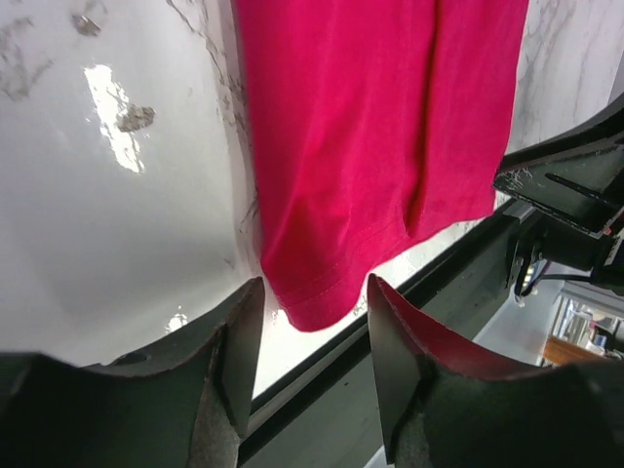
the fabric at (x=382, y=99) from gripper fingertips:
9.2 cm
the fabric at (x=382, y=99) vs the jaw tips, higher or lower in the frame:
higher
